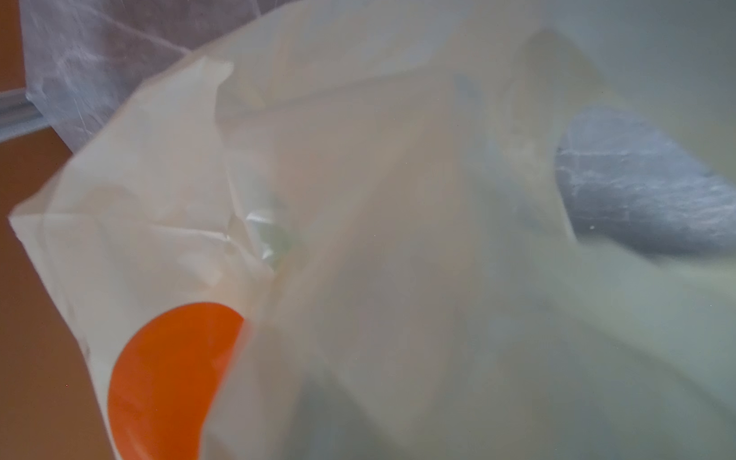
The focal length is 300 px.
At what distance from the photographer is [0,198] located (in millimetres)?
387

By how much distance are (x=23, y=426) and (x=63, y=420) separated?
0.133 ft

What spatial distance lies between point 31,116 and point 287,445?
2.084 ft

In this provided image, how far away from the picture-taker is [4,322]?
374mm

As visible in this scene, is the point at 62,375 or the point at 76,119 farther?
the point at 62,375

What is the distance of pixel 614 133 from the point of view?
0.406 ft

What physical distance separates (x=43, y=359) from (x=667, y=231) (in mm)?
655

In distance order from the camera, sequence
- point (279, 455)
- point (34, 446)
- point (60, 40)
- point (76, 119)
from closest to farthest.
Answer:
point (279, 455), point (60, 40), point (76, 119), point (34, 446)

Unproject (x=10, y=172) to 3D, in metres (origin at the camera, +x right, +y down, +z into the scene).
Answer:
(-0.528, -0.078, 0.397)

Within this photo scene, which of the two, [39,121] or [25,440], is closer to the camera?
[25,440]

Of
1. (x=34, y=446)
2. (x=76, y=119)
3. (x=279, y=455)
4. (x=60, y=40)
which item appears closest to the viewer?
(x=279, y=455)

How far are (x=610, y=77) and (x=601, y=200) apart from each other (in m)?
0.048

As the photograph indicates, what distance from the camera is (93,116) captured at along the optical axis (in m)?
0.316

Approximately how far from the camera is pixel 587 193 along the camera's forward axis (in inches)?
5.49

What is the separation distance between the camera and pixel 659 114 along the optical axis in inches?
4.53

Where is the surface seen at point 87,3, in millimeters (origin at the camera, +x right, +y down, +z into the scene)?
(-232, -175, 220)

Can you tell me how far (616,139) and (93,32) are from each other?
0.379m

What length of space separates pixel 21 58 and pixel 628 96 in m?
0.615

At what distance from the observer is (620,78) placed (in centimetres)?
11.4

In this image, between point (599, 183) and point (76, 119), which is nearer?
point (599, 183)

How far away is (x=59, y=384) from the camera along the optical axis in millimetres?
404

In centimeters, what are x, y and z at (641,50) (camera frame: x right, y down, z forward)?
(9.3, -5.7, 10.8)

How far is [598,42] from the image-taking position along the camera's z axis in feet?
0.363
